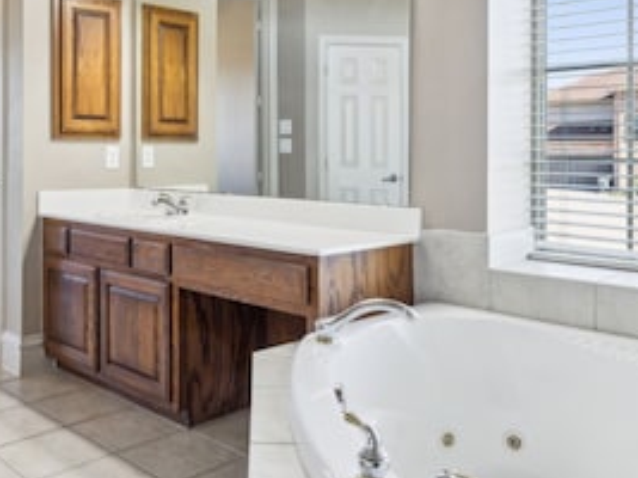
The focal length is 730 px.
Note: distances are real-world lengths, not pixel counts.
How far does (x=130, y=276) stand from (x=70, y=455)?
30.2 inches

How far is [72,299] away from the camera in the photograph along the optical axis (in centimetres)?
335

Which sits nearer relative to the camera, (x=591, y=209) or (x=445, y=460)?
(x=445, y=460)

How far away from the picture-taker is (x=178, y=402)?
115 inches

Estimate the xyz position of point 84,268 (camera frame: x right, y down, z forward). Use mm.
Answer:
(-1084, 140, 3269)

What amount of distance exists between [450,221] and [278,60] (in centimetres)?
105

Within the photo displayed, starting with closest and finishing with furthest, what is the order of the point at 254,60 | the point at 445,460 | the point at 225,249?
1. the point at 445,460
2. the point at 225,249
3. the point at 254,60

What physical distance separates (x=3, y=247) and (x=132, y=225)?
0.93 metres

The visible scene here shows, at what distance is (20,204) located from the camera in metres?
3.39

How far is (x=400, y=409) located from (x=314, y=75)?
1418mm

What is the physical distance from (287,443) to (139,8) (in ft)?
9.23

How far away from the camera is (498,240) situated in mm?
2636

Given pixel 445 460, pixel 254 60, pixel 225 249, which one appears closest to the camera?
pixel 445 460

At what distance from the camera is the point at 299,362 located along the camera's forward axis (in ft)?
6.45

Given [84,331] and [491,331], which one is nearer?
[491,331]

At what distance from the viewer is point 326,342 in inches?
83.4

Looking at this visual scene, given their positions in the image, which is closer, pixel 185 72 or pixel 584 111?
pixel 584 111

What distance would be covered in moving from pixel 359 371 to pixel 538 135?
1.19 metres

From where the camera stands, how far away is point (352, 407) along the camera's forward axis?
79.4 inches

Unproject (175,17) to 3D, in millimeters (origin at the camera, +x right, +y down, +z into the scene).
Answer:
(-724, -1117, 3534)

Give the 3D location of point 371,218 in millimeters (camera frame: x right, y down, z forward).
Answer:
(186, -84, 2861)

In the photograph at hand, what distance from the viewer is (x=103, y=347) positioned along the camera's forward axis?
322 centimetres

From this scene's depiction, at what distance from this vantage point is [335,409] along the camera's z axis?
5.60ft
